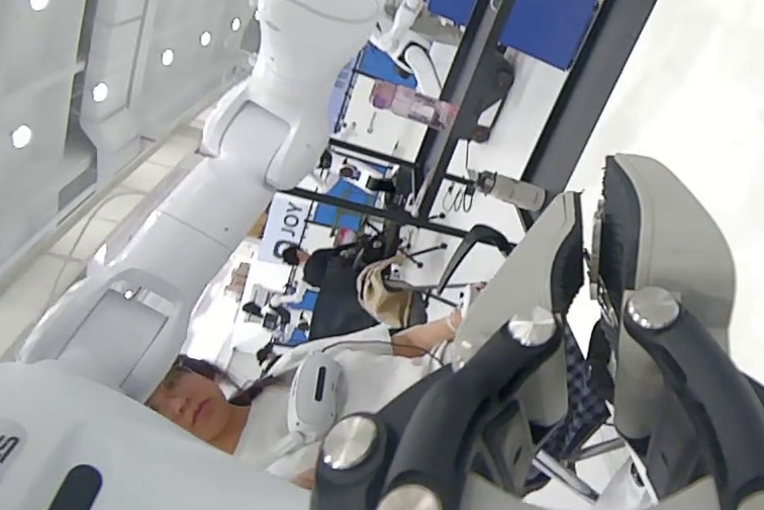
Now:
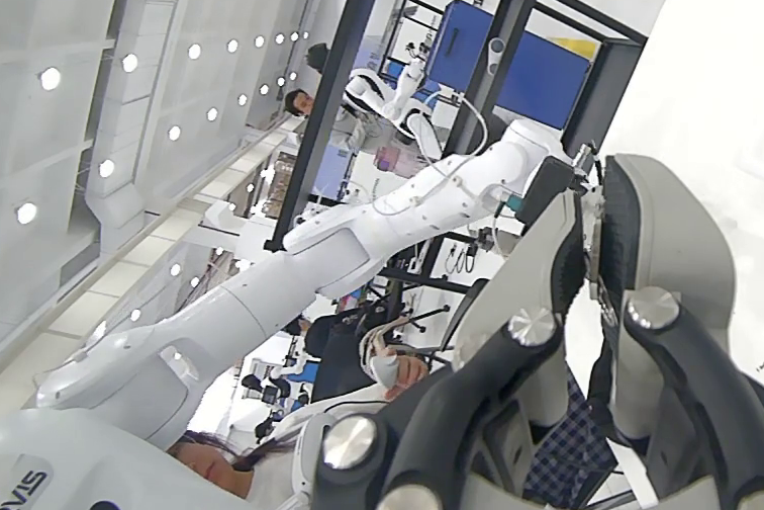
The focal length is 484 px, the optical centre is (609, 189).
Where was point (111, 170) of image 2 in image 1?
[105, 94]
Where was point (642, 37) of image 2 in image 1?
out of view
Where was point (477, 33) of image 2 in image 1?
out of view
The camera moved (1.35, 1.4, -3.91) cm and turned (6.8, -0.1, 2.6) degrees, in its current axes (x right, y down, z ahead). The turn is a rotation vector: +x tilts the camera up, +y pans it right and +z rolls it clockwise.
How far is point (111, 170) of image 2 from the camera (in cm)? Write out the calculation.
Same point in image 1: (105, 94)
Lens distortion: too large to triangulate
Estimated depth ≈ 475.7 cm
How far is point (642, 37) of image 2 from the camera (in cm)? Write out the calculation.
Same point in image 1: out of view, so can't triangulate
Estimated depth ≈ 123.1 cm
